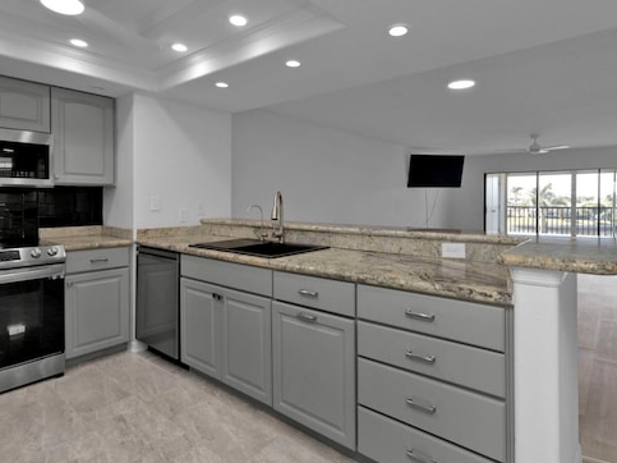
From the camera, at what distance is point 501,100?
13.9 ft

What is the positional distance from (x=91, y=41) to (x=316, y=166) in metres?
3.58

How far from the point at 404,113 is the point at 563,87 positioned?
1753mm

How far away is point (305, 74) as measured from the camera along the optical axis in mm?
2659

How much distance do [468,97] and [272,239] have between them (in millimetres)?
2866

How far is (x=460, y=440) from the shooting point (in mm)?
1507

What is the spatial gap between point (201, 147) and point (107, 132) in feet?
2.56

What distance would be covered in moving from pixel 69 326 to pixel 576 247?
121 inches

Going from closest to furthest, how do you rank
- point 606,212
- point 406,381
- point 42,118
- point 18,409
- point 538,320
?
point 538,320
point 406,381
point 18,409
point 42,118
point 606,212

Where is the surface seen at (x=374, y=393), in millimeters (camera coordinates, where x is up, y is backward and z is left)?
(-707, -1731, -292)

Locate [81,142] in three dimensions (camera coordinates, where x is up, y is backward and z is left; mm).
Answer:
(720, -3103, 1834)

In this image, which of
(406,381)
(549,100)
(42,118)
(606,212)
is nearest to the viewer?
(406,381)

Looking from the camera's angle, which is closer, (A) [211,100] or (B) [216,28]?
(B) [216,28]

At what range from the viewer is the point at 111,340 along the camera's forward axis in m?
3.03

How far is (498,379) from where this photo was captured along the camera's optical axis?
4.62 ft

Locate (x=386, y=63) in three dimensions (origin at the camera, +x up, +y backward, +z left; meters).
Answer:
(1.09, -2.46, -0.50)

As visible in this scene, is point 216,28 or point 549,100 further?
point 549,100

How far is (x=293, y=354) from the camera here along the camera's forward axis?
203 cm

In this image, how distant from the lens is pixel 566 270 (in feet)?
3.99

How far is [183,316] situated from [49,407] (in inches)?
34.8

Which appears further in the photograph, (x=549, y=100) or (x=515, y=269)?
(x=549, y=100)

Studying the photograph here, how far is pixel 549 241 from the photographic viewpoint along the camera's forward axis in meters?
1.68

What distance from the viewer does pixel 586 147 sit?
8054mm
